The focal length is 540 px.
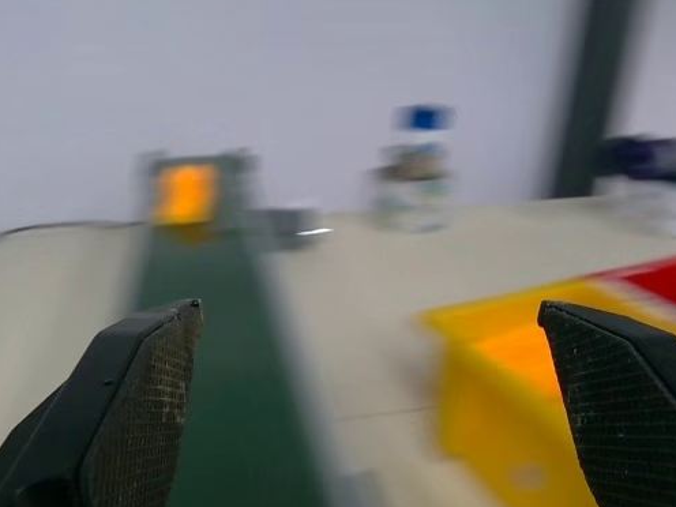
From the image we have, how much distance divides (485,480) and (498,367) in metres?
0.067

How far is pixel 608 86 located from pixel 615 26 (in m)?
0.083

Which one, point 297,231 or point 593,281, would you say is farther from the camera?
point 297,231

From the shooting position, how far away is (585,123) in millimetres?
856

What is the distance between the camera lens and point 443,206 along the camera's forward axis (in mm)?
613

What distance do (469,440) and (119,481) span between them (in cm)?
23.2

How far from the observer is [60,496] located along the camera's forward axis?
0.184 feet

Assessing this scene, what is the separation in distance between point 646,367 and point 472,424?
201 millimetres

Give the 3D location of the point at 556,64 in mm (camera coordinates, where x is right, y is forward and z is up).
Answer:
(327, 821, 283)

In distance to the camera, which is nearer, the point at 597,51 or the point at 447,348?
the point at 447,348

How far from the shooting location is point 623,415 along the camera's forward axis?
0.251 ft

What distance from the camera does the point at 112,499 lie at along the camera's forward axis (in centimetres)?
6.2

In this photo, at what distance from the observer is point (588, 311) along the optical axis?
9.5 centimetres

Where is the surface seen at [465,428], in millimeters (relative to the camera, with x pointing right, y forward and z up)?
(64, 267, -88)

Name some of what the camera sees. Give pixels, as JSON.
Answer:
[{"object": "block", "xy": [184, 192]}]

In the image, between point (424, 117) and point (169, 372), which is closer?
point (169, 372)

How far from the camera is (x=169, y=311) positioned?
9.2cm

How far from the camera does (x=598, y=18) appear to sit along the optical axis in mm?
786
